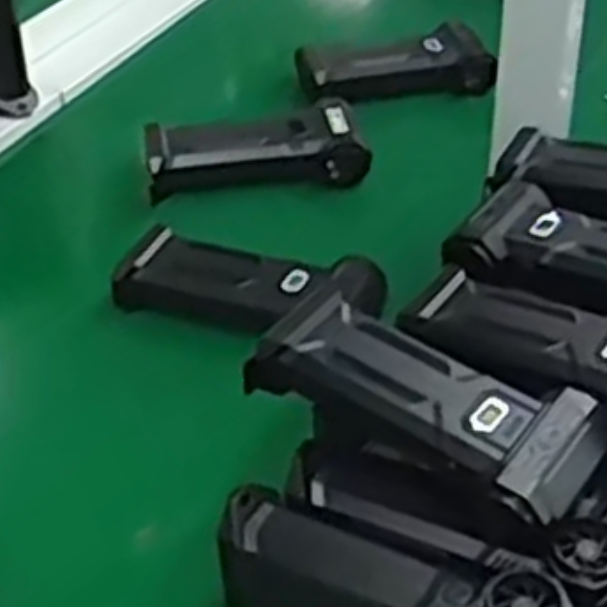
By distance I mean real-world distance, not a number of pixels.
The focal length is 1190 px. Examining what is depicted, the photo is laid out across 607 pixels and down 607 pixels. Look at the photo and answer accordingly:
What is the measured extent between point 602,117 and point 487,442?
1.567 ft

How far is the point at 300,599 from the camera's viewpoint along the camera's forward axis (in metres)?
0.525

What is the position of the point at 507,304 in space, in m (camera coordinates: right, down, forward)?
(0.100, 0.001, 0.579)

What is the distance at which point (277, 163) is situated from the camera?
0.845 meters

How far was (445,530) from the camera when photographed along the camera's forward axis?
519 mm

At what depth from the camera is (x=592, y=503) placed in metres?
0.523

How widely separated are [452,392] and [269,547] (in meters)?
0.103

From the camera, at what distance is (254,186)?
853mm

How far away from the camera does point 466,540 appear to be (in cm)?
51.4

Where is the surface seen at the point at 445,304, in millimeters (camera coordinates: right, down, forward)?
(71, 0, 589)

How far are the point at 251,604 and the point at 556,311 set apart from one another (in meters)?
0.195

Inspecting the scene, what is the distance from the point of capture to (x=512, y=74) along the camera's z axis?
720 millimetres

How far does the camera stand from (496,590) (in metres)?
0.485

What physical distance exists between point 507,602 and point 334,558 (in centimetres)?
7.8

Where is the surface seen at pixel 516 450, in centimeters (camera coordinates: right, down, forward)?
(9.0, 6.2, 50.0)

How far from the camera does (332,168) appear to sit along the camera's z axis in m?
0.851
